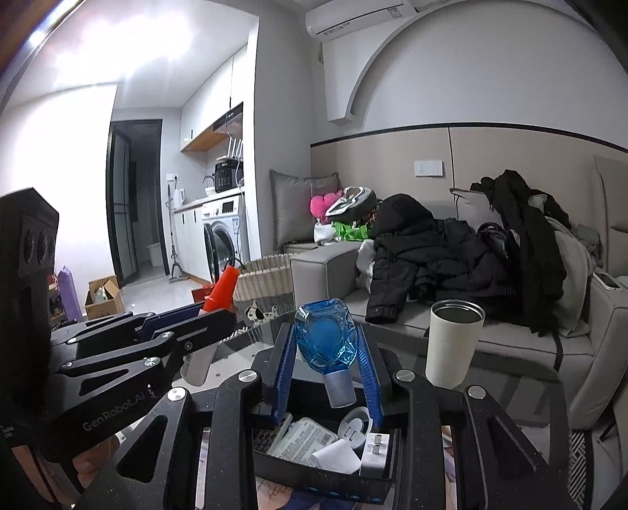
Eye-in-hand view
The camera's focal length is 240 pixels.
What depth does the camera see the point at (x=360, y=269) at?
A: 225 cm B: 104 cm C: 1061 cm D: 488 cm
B
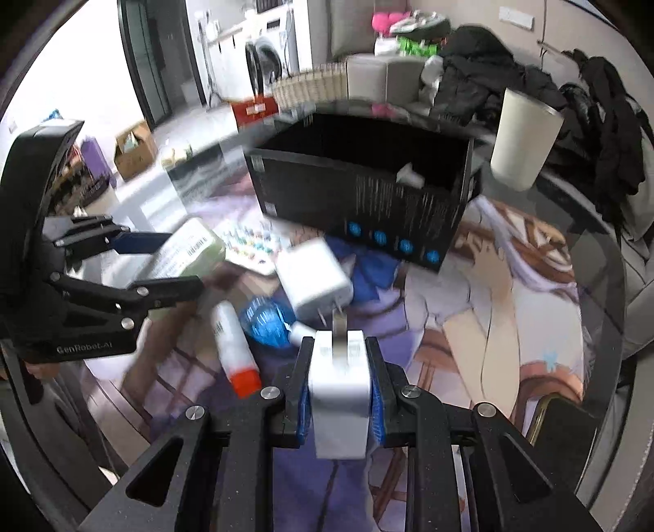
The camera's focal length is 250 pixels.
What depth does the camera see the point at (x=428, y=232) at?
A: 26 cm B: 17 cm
B
